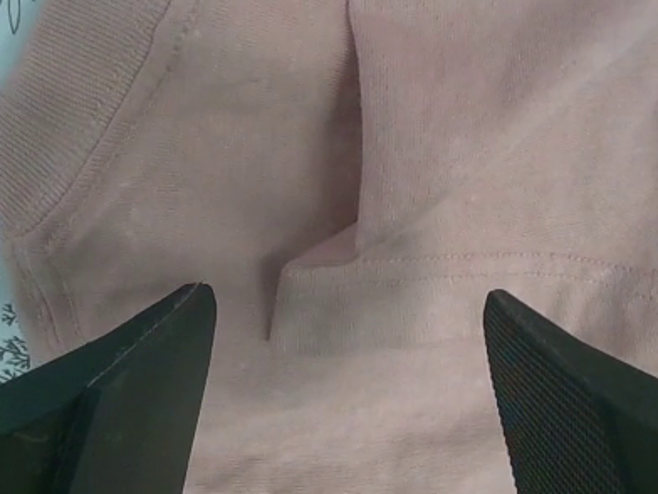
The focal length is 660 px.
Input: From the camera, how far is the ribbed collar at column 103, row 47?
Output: around 136mm
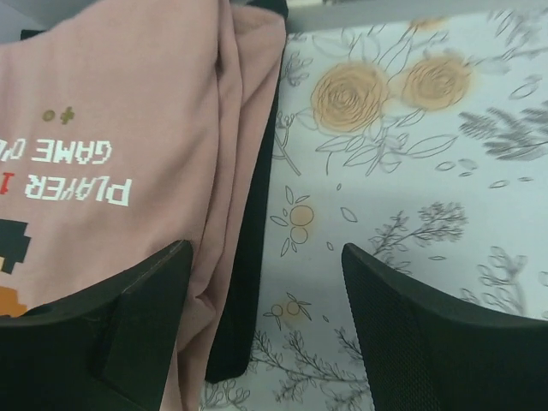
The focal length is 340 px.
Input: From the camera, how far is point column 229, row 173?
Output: around 155mm
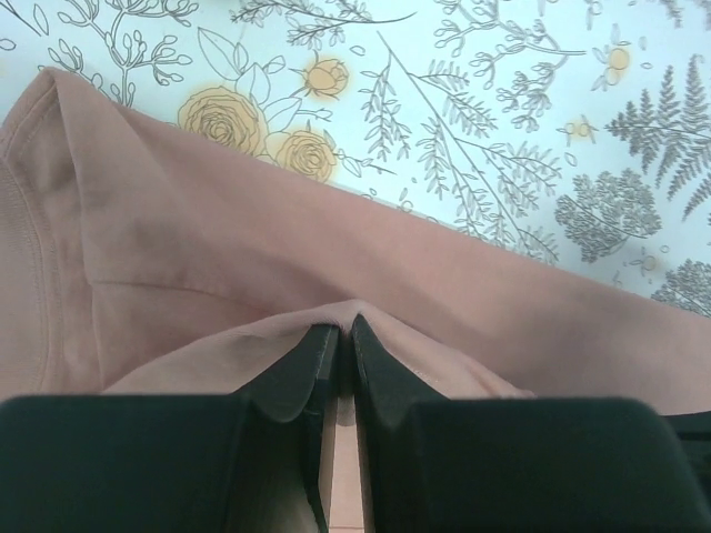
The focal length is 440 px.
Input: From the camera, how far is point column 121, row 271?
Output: around 189mm
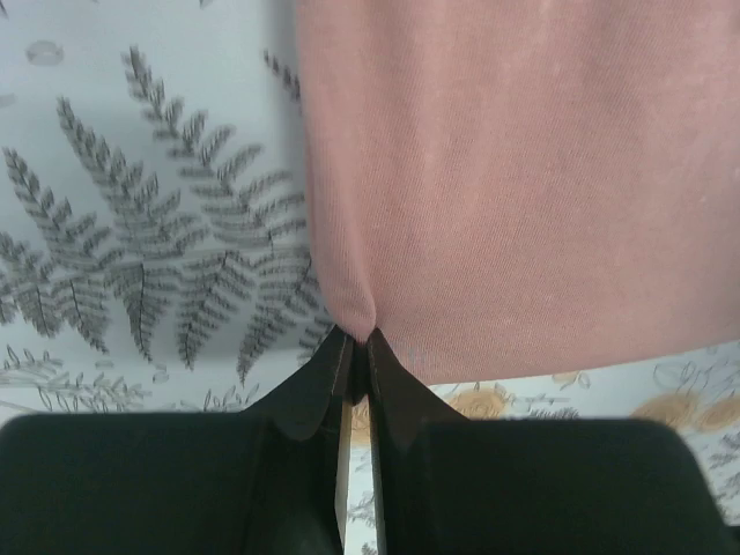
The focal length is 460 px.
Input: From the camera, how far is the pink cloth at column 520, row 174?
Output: around 129mm
